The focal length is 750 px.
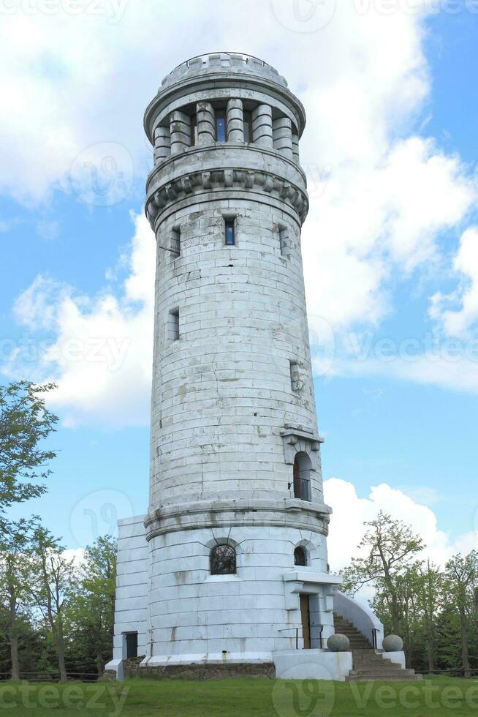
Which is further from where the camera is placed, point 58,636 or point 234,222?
point 58,636

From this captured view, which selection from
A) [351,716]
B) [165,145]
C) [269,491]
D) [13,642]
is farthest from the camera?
[13,642]

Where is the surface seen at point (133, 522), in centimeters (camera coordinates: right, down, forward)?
(-509, 790, 3606)

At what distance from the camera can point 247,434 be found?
101ft

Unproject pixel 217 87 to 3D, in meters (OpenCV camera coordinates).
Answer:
(-1.04, -13.06, 36.12)

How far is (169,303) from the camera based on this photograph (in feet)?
113

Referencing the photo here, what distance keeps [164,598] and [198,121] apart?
71.7 feet

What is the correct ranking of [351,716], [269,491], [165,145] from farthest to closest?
[165,145] > [269,491] > [351,716]

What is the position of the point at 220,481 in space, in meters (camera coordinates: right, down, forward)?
(-0.75, 4.97, 30.23)

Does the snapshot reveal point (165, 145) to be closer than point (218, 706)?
No

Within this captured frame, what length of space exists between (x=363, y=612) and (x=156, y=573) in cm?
969

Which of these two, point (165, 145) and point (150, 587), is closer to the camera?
point (150, 587)

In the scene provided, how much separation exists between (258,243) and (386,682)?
61.9 ft

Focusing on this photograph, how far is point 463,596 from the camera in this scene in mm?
57469

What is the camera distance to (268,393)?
31.8 m

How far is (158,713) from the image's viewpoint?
714 inches

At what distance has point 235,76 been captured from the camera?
35.9 metres

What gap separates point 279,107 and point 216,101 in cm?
325

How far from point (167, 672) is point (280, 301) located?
52.9 ft

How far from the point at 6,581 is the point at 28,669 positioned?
4493 centimetres

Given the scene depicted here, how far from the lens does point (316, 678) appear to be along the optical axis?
2611 cm

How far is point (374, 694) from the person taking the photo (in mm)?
21750

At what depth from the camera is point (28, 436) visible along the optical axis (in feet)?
75.3
